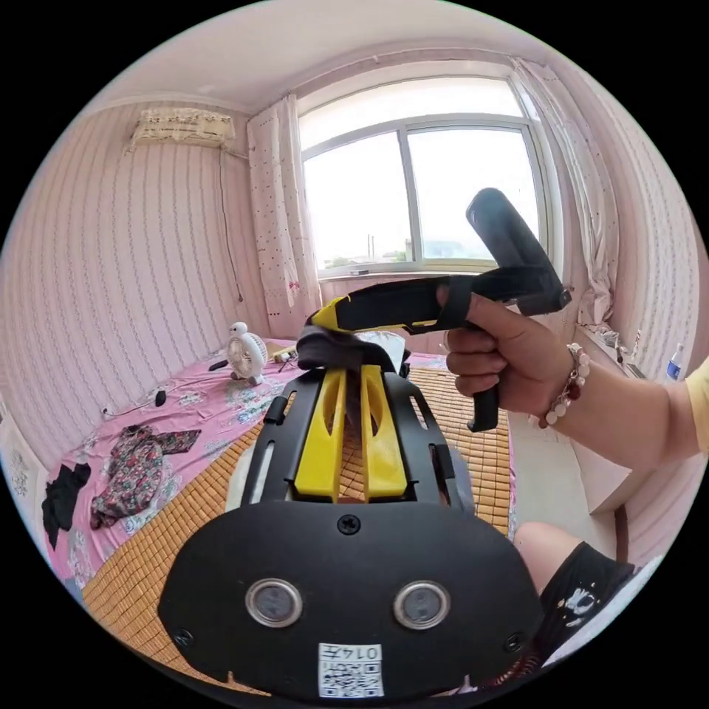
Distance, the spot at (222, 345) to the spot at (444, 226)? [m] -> approximately 2.06 metres
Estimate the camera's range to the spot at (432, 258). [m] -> approximately 1.42 metres
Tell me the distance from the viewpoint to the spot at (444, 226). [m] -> approximately 1.28 metres
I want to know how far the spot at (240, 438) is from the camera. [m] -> approximately 0.65 metres
